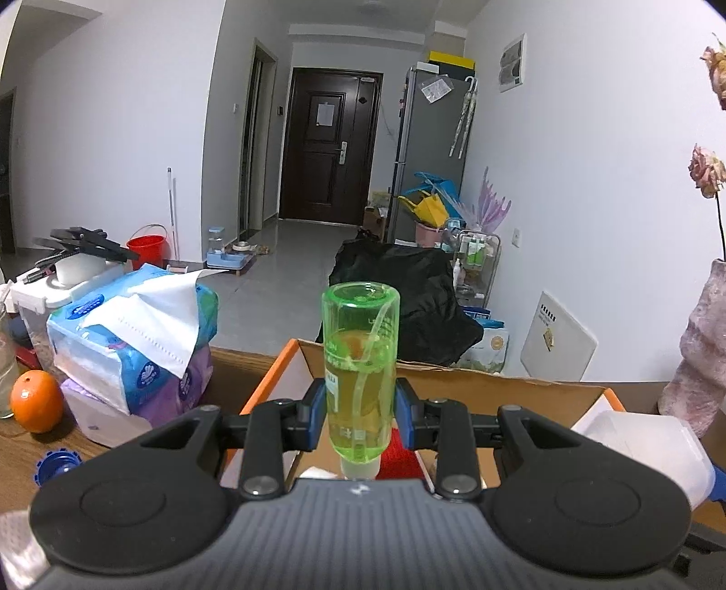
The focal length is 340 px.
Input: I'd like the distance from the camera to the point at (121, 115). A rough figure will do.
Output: 1.9 m.
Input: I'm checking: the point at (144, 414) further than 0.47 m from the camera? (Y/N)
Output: N.
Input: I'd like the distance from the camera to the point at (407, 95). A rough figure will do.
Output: 2.4 m.
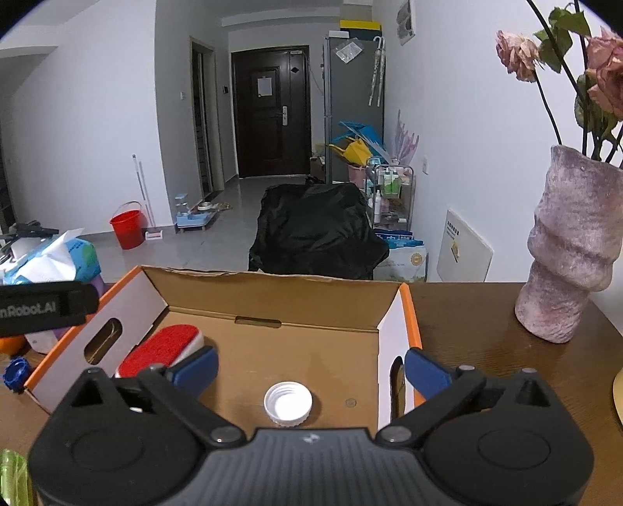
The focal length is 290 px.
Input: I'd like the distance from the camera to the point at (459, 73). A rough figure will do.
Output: 0.9 m.
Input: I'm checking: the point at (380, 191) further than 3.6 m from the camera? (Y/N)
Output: N.
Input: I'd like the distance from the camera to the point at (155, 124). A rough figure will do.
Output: 2.0 m.
